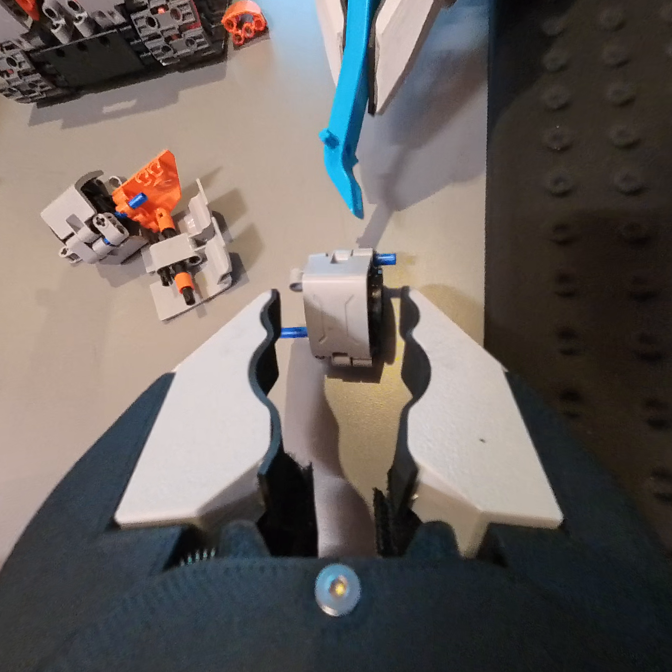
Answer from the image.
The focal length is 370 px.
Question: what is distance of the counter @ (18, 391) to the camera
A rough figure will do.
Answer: 20 centimeters

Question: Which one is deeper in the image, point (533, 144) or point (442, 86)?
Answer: point (442, 86)

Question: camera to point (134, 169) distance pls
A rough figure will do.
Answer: 23 centimeters

